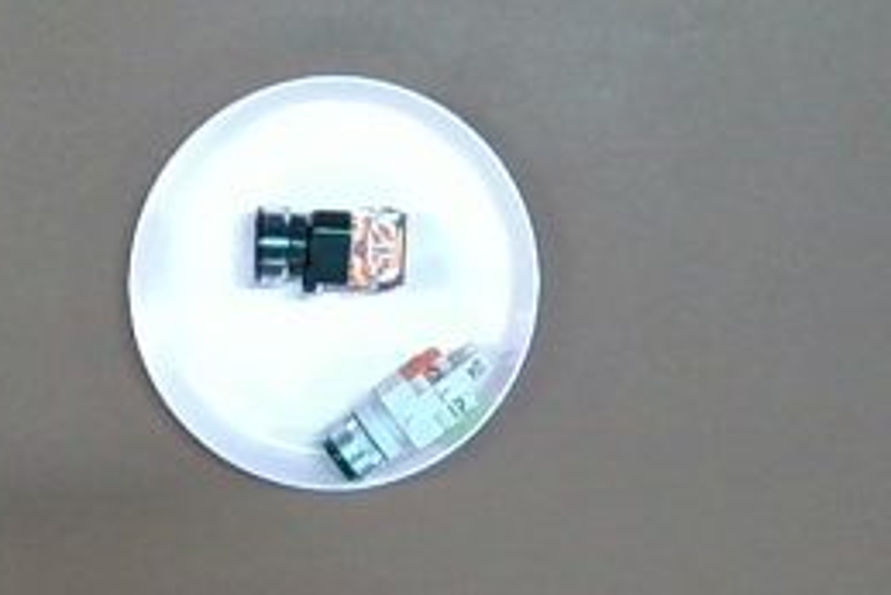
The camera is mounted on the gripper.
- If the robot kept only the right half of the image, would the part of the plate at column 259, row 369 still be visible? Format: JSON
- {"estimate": "no"}
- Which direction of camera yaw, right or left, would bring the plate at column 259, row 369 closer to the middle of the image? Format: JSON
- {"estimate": "left"}
